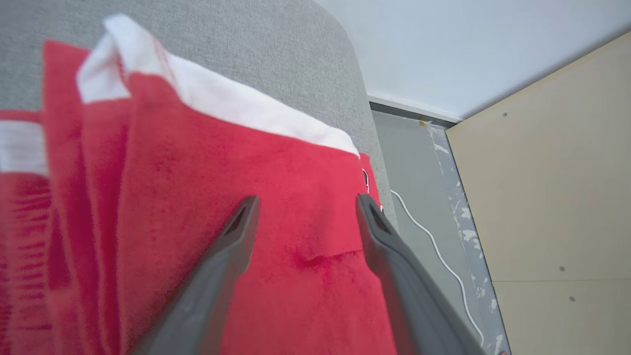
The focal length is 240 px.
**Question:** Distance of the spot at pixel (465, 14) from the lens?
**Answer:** About 18 inches

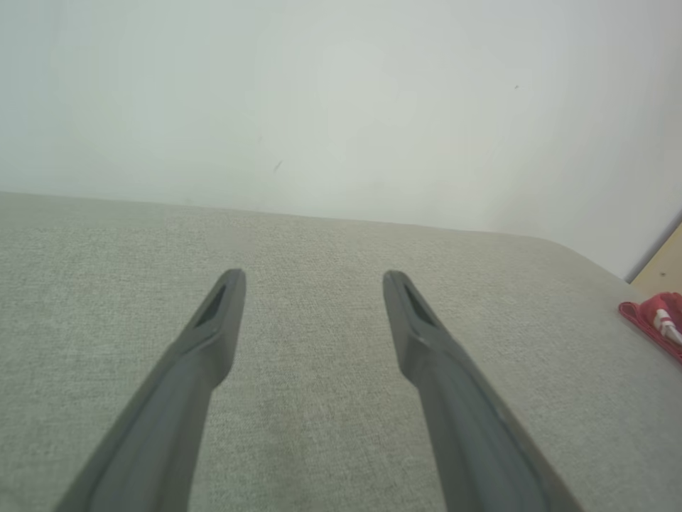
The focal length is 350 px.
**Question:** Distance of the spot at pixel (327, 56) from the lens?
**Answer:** About 18 inches

